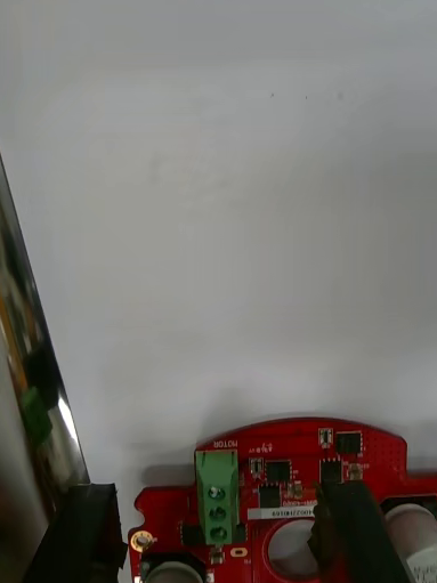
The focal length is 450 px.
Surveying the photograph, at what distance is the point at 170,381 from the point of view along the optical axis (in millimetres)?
109

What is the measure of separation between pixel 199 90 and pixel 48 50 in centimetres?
3.0

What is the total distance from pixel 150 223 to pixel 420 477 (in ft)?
0.31

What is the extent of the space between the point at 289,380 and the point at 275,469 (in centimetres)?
2.4

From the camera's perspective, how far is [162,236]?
97 millimetres

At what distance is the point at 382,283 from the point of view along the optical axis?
10.2 cm

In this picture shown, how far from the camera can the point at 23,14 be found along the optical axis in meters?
0.08

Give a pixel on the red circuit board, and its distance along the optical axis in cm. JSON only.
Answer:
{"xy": [300, 463], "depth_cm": 11.4}

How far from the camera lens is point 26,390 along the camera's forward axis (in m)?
0.10

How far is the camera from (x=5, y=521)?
0.10m

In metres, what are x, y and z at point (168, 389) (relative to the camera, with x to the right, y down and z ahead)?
(-0.012, 0.024, 0.110)

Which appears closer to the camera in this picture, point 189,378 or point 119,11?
point 119,11

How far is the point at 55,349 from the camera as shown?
10.6cm

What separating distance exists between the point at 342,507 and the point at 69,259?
0.255ft

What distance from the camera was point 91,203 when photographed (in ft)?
0.31

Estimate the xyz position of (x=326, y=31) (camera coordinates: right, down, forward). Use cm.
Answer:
(2.1, -5.0, 8.5)
